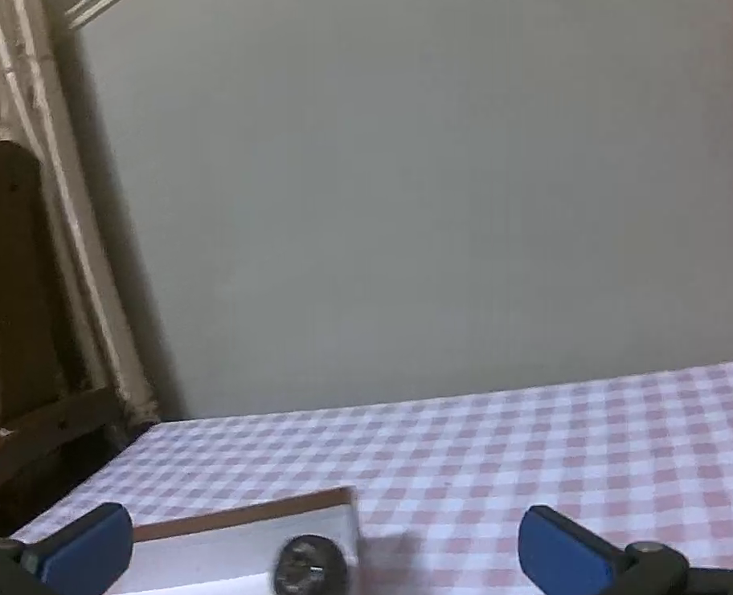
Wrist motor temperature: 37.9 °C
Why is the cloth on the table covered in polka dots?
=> The cloth isn't polka-dotted; it has a checked pattern.
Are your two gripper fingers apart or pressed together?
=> Apart.
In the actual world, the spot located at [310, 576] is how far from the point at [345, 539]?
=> 4.2 cm
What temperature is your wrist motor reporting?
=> 37.9 °C.
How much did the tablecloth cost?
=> I can't tell that from the photo.
